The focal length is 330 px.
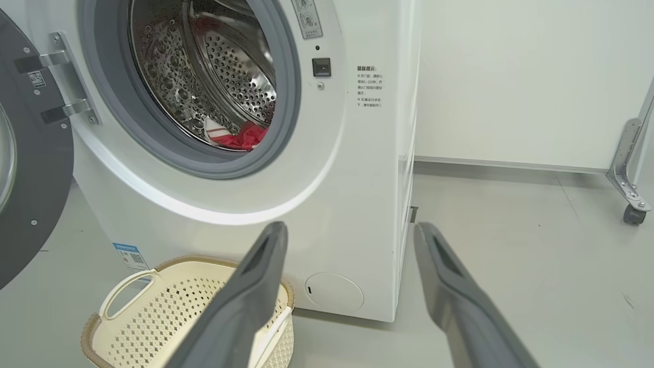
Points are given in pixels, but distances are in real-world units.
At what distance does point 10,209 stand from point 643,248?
114.2 cm

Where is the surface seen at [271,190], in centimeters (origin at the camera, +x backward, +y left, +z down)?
(-48.0, 8.1, 1.0)

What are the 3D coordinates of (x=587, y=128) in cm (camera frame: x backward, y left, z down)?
(-81.3, -67.1, -14.3)

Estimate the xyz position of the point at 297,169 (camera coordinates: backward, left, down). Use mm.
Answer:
(-449, 41, -20)

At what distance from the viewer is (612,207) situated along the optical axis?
820 millimetres

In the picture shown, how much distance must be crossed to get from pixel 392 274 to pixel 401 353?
5.88 inches

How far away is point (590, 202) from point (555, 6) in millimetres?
507

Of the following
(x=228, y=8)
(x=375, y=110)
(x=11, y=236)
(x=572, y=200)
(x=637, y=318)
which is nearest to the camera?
(x=375, y=110)

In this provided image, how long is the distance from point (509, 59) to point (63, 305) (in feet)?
3.779

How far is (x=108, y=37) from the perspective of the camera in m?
0.454

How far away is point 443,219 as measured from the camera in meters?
0.832

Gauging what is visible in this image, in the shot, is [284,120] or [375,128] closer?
[375,128]

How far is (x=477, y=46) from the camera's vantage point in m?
0.794

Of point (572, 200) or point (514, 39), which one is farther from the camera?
point (572, 200)

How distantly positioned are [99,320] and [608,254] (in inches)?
38.36

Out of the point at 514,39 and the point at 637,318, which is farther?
the point at 514,39

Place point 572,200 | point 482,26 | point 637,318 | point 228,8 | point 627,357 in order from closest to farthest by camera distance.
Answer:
1. point 627,357
2. point 637,318
3. point 228,8
4. point 482,26
5. point 572,200

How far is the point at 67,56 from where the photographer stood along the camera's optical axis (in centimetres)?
45.2

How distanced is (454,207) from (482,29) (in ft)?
1.455

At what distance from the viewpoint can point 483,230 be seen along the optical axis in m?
0.783

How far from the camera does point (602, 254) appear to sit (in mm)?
681

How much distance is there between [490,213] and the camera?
33.20 inches

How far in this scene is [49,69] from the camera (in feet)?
1.427
